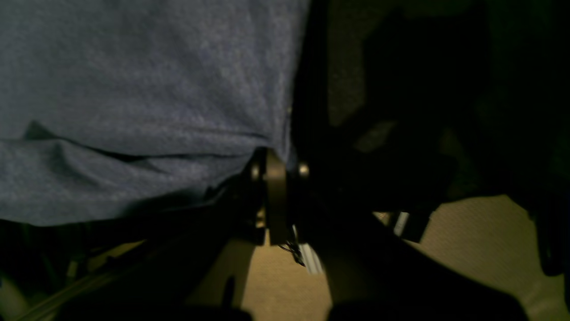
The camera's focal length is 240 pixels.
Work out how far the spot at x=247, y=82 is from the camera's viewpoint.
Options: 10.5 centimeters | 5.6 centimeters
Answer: 10.5 centimeters
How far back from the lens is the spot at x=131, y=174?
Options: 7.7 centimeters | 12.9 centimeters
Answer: 12.9 centimeters
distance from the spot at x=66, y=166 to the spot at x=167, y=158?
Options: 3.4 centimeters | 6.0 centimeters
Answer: 6.0 centimeters
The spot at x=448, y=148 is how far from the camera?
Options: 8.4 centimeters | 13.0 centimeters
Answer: 13.0 centimeters
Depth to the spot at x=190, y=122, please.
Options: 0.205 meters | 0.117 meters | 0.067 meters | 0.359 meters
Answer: 0.117 meters
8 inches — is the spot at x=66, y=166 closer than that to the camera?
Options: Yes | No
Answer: Yes
